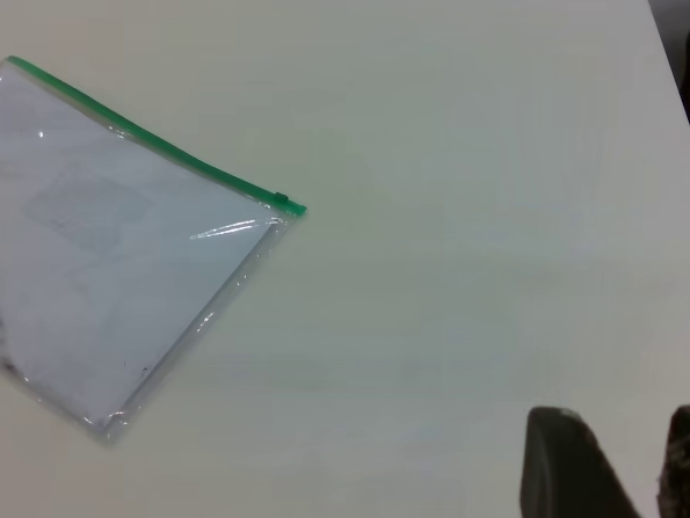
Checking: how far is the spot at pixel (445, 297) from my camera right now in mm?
545
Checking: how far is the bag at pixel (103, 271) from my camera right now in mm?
564
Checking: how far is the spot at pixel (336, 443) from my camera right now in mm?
489
